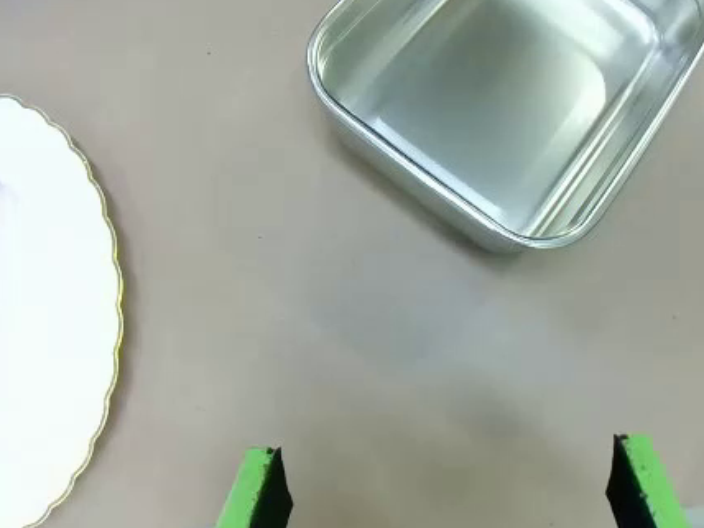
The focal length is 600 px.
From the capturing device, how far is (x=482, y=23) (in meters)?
0.274

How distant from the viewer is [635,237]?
0.261m

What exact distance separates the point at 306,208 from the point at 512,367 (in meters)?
0.114

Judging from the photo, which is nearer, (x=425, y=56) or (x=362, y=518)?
(x=362, y=518)

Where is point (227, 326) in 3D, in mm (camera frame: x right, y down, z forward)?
(-53, 26, 250)

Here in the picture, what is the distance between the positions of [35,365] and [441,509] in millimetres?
189

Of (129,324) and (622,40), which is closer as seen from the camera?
(129,324)

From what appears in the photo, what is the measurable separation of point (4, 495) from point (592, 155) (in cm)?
31.6

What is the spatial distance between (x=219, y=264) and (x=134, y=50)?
0.120 meters

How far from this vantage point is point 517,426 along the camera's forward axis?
0.245m

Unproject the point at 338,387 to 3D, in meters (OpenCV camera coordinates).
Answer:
(-0.006, 0.052, 0.247)

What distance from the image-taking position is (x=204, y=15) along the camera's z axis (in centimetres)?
27.6

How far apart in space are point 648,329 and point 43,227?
0.284 m

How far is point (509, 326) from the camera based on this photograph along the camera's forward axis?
25.3 cm

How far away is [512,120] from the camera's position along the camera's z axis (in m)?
0.266

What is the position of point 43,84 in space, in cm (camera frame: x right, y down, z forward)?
(-16.0, -9.2, 26.9)

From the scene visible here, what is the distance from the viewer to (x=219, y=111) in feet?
0.877

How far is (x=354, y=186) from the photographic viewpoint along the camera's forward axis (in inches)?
10.31

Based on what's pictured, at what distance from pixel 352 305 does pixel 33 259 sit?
148 mm

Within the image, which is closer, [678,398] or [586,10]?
[678,398]

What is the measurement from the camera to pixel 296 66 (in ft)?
0.891
